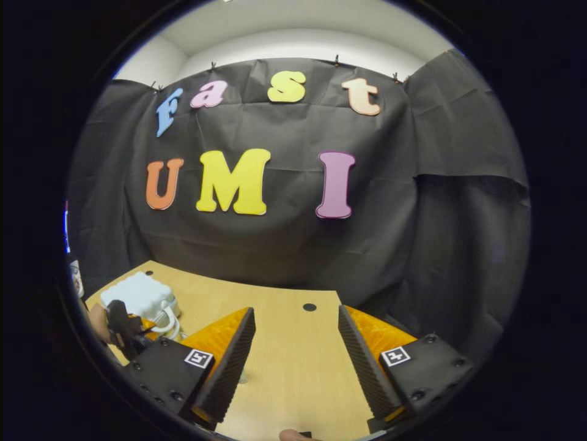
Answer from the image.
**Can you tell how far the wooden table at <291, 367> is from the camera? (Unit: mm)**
approximately 367 mm

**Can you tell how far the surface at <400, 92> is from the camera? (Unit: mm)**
approximately 772 mm

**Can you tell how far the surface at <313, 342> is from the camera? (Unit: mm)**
approximately 480 mm

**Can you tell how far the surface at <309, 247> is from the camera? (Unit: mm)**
approximately 832 mm

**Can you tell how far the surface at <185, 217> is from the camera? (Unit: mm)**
approximately 856 mm

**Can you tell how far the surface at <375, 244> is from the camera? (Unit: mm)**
approximately 846 mm

